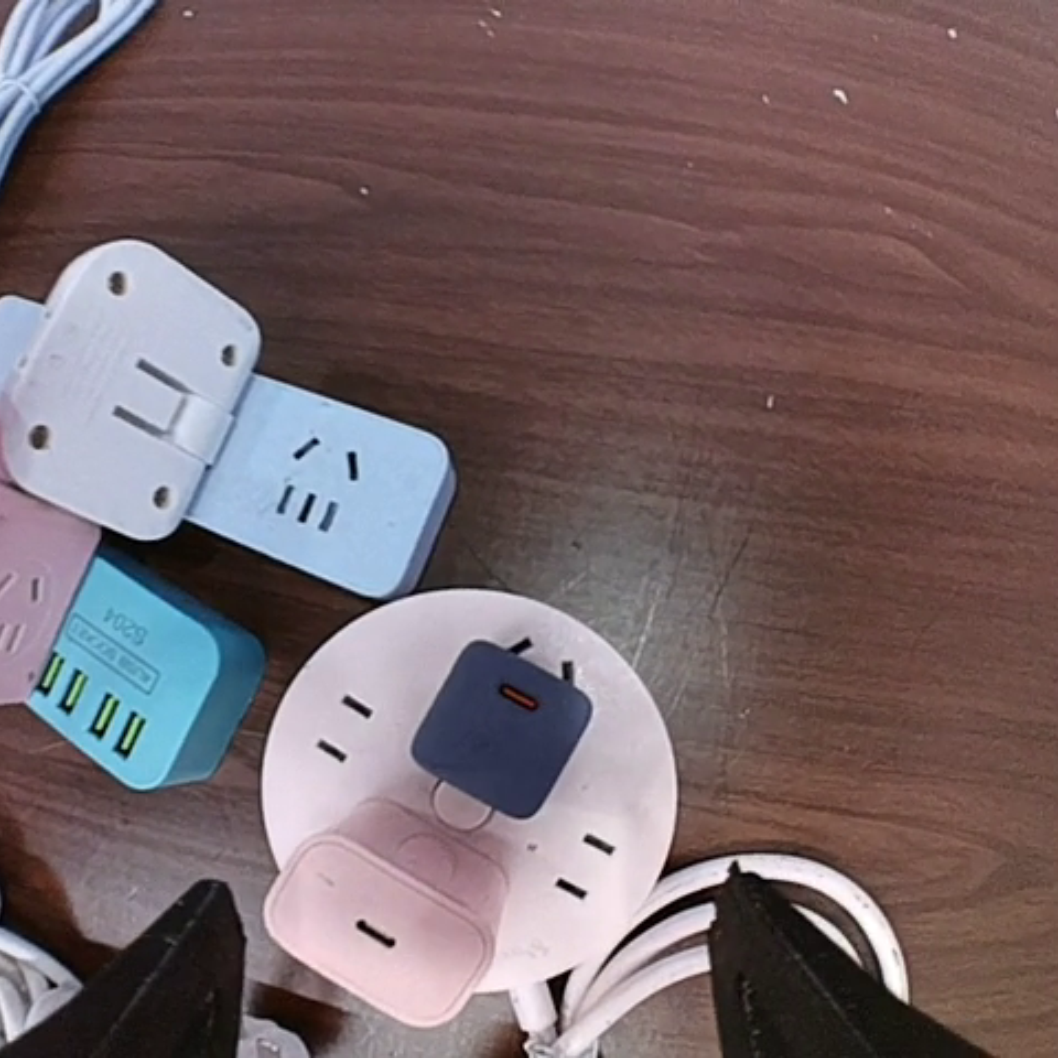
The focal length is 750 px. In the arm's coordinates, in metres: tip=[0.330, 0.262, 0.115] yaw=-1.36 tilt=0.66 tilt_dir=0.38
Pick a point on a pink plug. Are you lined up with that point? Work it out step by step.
Pink plug: at (389, 904)
Going straight down, the gripper lands at: (519, 831)
Offset right in the image ≈ -0.021 m
Offset up in the image ≈ -0.007 m
Image right, in the arm's axes = (cos(yaw), sin(yaw)) = (cos(-1.36), sin(-1.36)) = (0.209, -0.978)
Image up, in the arm's axes = (-sin(yaw), cos(yaw)) = (0.978, 0.209)
Move = offset right × image right + offset up × image up = -0.021 × (0.209, -0.978) + (-0.007) × (0.978, 0.209) = (-0.011, 0.019) m
Target = tip + move = (0.330, 0.262) + (-0.011, 0.019) = (0.319, 0.281) m
Length of the move = √((-0.011)² + 0.019²) = 0.022 m
Lined up (within 0.02 m)? 0.022 ≥ 0.02, so no
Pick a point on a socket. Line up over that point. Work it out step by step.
Socket: at (583, 860)
Going straight down, the gripper lands at: (519, 831)
Offset right in the image ≈ 0.015 m
Offset up in the image ≈ -0.008 m
Image right, in the arm's axes = (cos(yaw), sin(yaw)) = (cos(-1.36), sin(-1.36)) = (0.209, -0.978)
Image up, in the arm's axes = (-sin(yaw), cos(yaw)) = (0.978, 0.209)
Move = offset right × image right + offset up × image up = 0.015 × (0.209, -0.978) + (-0.008) × (0.978, 0.209) = (-0.005, -0.016) m
Target = tip + move = (0.330, 0.262) + (-0.005, -0.016) = (0.325, 0.246) m
Length of the move = √((-0.005)² + (-0.016)²) = 0.017 m
Lined up already (within 0.02 m)? 0.017 < 0.02, so yes
